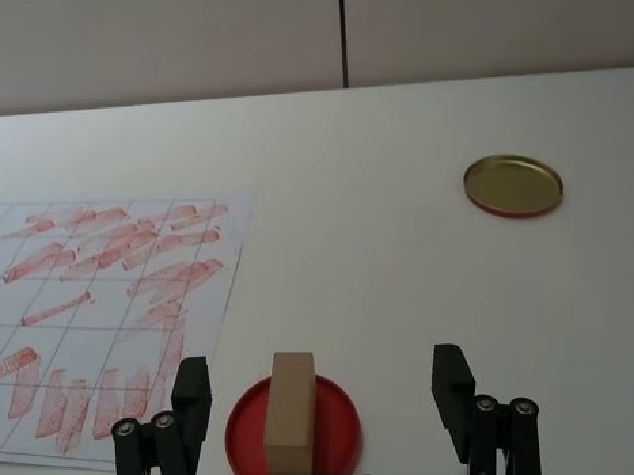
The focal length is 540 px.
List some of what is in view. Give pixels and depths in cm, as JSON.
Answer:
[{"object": "stamp", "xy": [291, 413], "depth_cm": 23.7}]

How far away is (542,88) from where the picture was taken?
484 millimetres

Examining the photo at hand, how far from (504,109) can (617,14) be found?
13.7 centimetres

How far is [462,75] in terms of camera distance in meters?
0.514

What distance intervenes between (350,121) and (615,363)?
27.9cm

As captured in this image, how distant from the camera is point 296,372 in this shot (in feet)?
0.825

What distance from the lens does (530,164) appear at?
403 mm

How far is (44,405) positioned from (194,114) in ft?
0.955

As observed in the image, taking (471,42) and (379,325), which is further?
(471,42)

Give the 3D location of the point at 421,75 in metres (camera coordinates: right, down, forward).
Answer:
(0.100, -0.156, 0.512)

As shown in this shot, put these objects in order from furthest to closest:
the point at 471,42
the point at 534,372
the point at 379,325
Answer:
1. the point at 471,42
2. the point at 379,325
3. the point at 534,372

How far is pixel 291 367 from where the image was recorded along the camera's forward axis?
25.3cm

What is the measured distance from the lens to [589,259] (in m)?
0.340

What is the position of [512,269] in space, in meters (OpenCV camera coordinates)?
(0.123, 0.020, 0.339)

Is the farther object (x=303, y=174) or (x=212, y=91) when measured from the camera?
(x=212, y=91)

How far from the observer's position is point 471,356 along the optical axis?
0.297 metres

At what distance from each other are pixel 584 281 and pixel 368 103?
246mm

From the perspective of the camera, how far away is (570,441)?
260 mm
